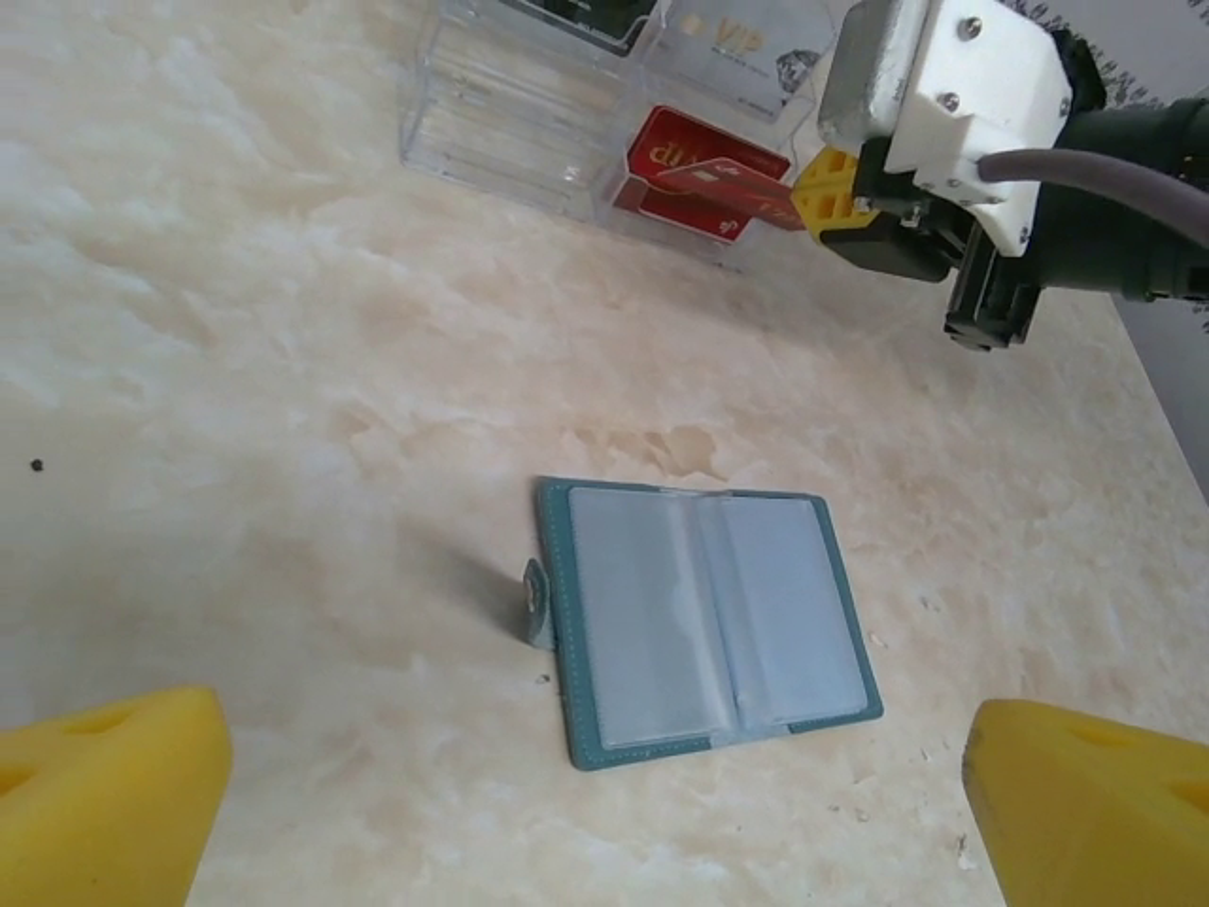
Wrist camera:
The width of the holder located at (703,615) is four inches.
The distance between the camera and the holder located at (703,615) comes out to eleven inches.
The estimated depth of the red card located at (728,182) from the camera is fourteen inches.
